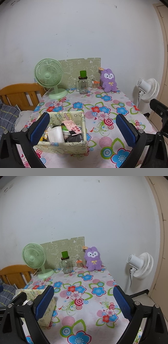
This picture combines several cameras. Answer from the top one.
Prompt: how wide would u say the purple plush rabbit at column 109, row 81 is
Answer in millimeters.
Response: approximately 140 mm

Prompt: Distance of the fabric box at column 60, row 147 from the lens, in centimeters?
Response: approximately 19.1 cm

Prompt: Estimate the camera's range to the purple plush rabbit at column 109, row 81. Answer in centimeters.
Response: approximately 64.7 cm

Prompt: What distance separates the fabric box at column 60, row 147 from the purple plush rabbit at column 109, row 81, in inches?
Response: approximately 23.6 in

